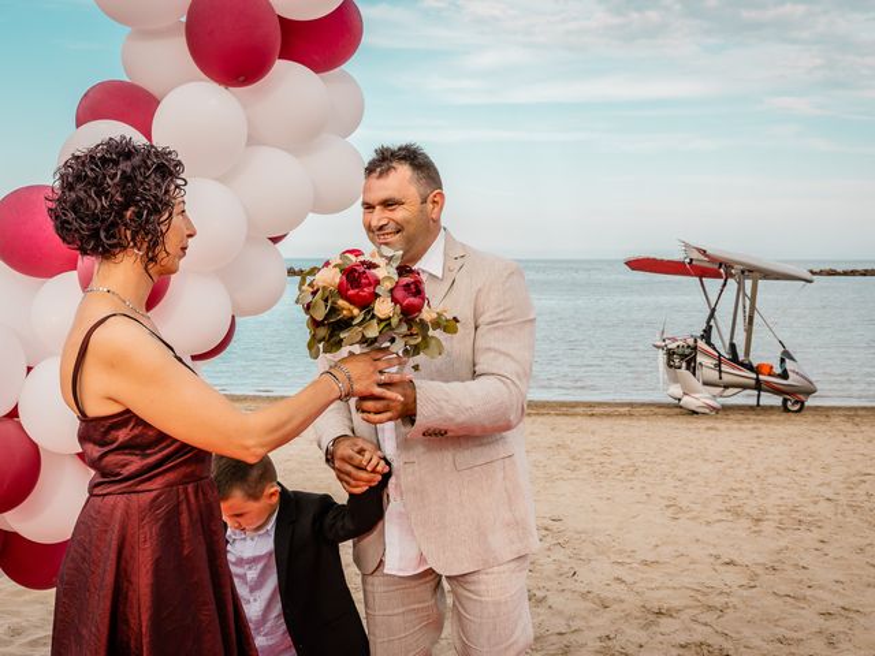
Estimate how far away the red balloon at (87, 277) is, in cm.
357.0
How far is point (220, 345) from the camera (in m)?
4.44
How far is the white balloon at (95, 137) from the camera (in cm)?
368.9
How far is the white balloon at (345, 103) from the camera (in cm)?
473.4
